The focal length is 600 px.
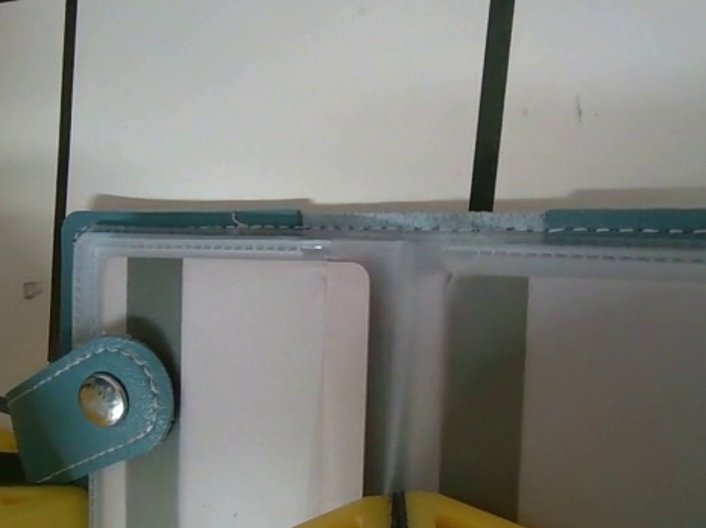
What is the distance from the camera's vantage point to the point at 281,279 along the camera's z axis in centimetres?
9.9

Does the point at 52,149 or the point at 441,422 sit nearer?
the point at 441,422

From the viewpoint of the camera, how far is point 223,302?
10.4 centimetres

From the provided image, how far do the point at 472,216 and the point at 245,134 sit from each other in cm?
4.9

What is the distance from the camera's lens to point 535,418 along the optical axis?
0.268 ft

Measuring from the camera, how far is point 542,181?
9.0 centimetres

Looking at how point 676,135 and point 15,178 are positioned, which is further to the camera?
point 15,178

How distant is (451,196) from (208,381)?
0.052m

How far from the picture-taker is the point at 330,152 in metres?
0.108

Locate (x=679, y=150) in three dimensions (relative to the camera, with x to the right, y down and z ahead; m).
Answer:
(0.045, -0.016, 0.081)

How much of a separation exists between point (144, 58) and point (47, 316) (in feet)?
0.209

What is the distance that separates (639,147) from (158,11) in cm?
9.9

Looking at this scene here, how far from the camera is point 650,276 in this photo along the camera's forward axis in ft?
0.251

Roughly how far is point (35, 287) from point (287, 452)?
3.36 inches

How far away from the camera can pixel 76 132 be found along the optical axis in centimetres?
14.0

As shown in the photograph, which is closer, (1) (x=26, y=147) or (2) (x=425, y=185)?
(2) (x=425, y=185)

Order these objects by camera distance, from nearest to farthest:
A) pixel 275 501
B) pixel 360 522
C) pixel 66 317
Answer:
pixel 360 522 < pixel 275 501 < pixel 66 317

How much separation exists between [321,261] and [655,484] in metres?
0.058

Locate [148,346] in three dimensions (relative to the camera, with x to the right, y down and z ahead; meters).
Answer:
(-0.037, 0.015, 0.111)

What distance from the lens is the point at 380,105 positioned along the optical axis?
0.338 ft

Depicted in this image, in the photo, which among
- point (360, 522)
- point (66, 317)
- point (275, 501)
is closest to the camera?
point (360, 522)

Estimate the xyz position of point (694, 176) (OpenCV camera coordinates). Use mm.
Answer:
(47, -12, 80)

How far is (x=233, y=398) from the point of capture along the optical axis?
10.2 cm
